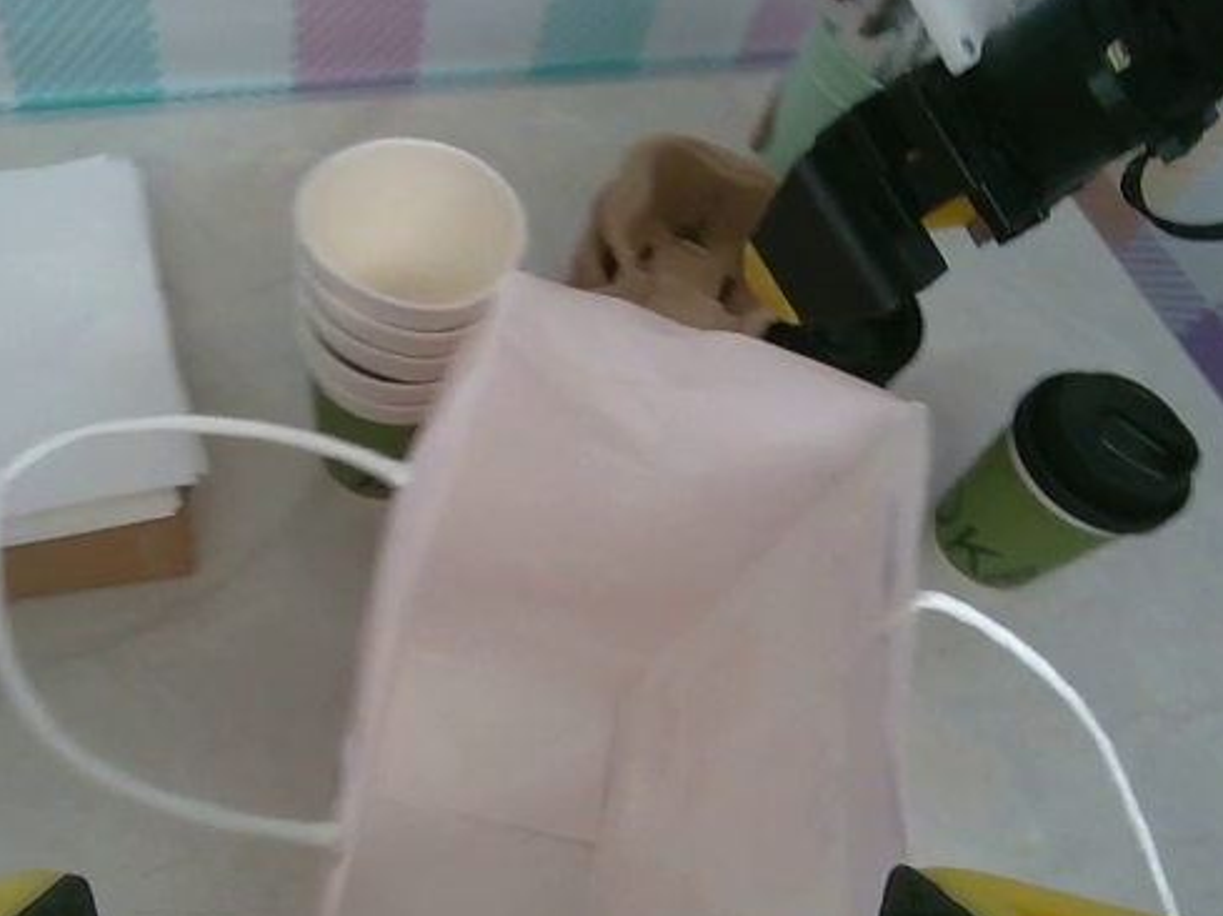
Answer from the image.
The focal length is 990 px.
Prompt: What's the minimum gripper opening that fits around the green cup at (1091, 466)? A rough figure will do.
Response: 3 inches or so.

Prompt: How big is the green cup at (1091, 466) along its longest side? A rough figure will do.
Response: around 5 inches

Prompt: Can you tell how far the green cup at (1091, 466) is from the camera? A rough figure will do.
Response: Looks like 18 inches.

